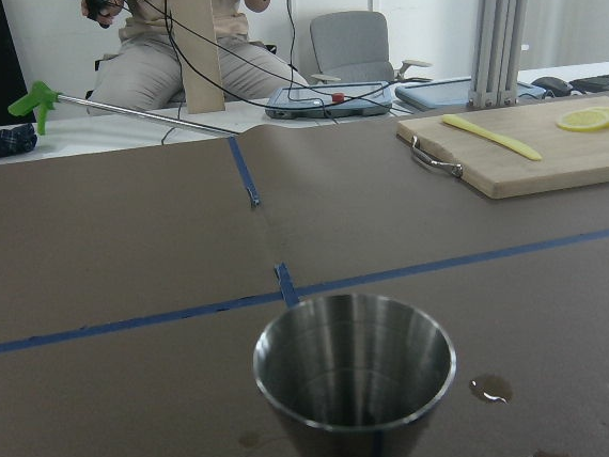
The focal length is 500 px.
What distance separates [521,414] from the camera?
24.0 centimetres

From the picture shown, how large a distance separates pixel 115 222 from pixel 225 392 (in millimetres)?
258

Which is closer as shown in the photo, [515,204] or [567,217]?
[567,217]

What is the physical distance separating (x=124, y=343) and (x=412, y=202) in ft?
0.920

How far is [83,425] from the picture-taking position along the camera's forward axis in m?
0.254

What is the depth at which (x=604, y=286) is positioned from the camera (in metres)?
0.327

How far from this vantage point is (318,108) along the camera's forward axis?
3.700 ft

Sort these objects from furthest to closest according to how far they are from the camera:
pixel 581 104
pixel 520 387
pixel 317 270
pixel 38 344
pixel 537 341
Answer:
pixel 581 104 > pixel 317 270 > pixel 38 344 > pixel 537 341 > pixel 520 387

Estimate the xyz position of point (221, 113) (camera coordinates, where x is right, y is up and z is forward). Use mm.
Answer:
(-207, 287, 1246)

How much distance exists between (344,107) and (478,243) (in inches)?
31.23

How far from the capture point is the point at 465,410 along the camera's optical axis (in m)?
0.245

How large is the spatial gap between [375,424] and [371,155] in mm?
475

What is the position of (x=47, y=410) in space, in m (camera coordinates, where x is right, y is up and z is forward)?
(-0.136, -0.096, 0.265)

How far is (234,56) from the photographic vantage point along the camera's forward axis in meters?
1.547

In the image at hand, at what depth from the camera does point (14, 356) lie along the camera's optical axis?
12.03 inches

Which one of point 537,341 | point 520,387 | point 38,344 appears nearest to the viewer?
point 520,387

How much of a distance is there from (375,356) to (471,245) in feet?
0.903

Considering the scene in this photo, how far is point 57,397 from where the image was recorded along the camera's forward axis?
0.272 meters

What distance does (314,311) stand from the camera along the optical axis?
0.451 ft

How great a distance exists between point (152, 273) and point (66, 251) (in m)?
0.094

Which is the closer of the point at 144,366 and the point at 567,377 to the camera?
the point at 567,377

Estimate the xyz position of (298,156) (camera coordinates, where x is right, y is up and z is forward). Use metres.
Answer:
(-0.007, 0.088, 0.603)
